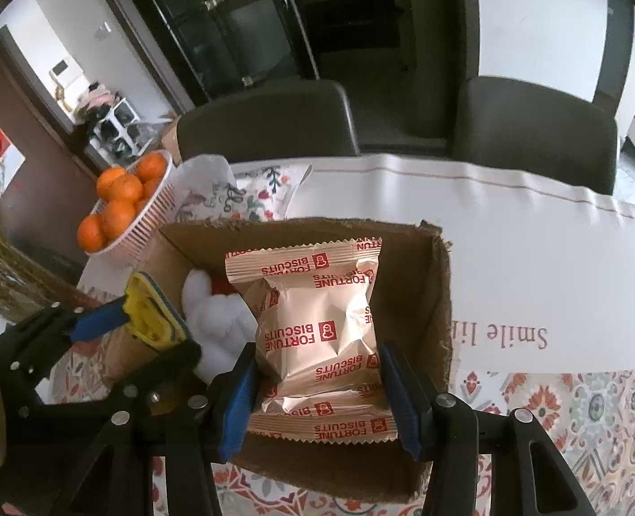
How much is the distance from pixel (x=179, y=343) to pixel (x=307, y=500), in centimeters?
Approximately 22.2 centimeters.
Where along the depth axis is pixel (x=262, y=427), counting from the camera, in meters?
The camera is 0.098 meters from pixel (x=262, y=427).
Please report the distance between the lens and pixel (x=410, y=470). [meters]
It's 0.097 meters away.
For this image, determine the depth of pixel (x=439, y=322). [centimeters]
The camera is 13.0 centimeters from pixel (x=439, y=322).
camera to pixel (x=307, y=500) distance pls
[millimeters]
Roughly 199 millimeters from the viewpoint.
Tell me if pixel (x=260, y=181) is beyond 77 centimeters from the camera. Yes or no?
no
